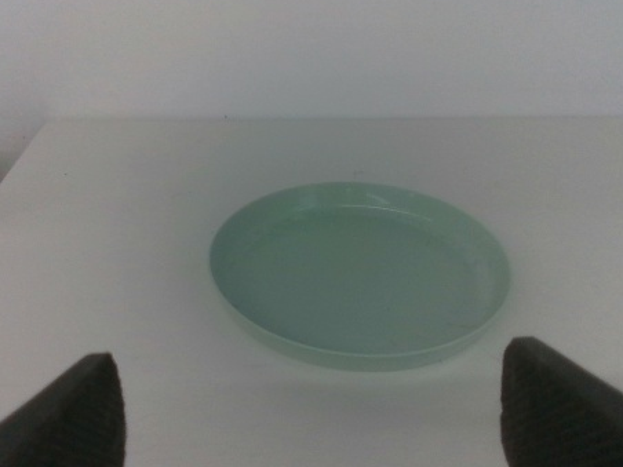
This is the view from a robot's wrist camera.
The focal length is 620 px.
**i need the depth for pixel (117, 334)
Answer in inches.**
It's 13.9 inches away.

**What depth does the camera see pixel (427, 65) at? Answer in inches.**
24.3 inches or so.

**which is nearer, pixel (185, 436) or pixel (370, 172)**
Pixel (185, 436) is closest.

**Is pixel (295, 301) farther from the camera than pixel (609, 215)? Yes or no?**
no

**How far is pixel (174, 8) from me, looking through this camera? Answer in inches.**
The camera is 22.5 inches from pixel (174, 8).

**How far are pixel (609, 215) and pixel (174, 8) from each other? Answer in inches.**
That's roughly 16.2 inches.

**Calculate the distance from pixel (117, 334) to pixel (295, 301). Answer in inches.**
4.1 inches

